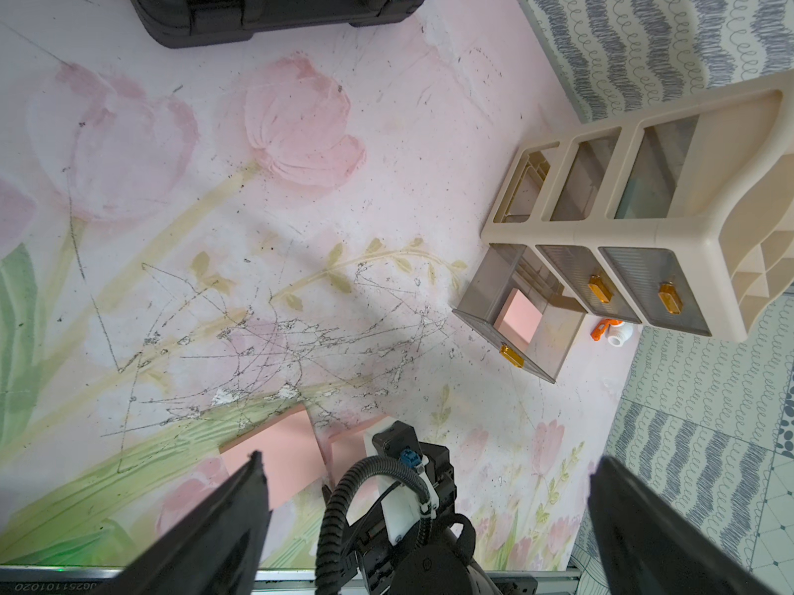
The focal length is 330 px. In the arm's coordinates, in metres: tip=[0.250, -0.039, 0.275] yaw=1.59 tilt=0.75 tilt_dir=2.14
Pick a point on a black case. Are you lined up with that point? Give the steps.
Black case: pixel (184, 23)
Spot straight below the gripper: (250, 325)
Error right in the picture ≈ -0.037 m
Error up in the picture ≈ 0.199 m
Picture right, in the arm's axes = (cos(yaw), sin(yaw)) = (cos(1.59), sin(1.59)) = (-0.019, 1.000)
Picture up, in the arm's axes = (-sin(yaw), cos(yaw)) = (-1.000, -0.019)
Move = error right × picture right + error up × picture up = -0.037 × (-0.019, 1.000) + 0.199 × (-1.000, -0.019) = (-0.198, -0.041) m
Target = tip + move = (0.250, -0.039) + (-0.198, -0.041) = (0.052, -0.080) m
Distance to move = √((-0.198)² + (-0.041)²) = 0.202 m
Lined up (within 0.02 m)? 0.202 ≥ 0.02, so no
